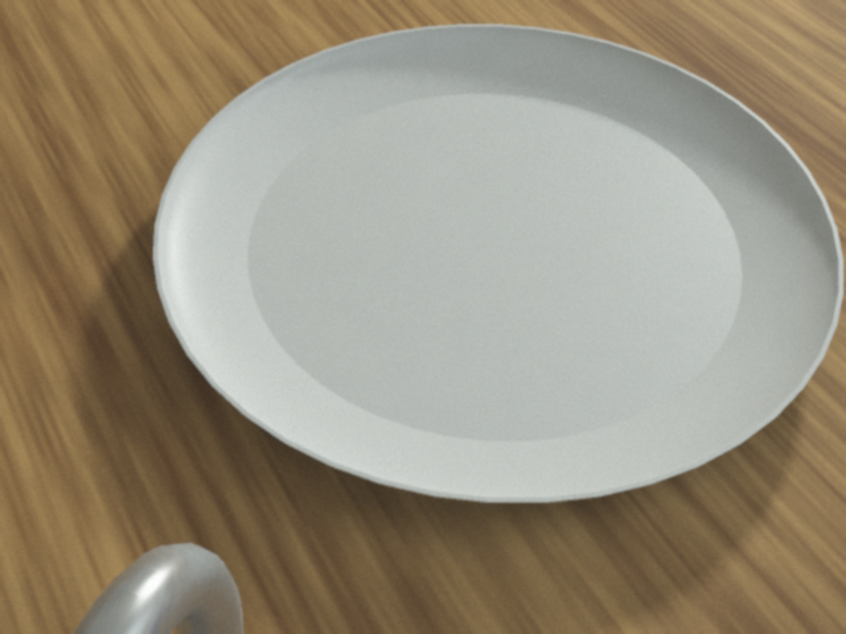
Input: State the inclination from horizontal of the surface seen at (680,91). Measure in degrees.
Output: 31
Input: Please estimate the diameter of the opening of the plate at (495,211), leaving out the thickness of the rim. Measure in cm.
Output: 16.9
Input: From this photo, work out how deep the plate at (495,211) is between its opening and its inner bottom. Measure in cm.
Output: 1.0
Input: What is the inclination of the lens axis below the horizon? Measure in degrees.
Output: 48
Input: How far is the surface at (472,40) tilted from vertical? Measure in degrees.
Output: 54
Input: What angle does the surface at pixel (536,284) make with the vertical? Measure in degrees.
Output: 90
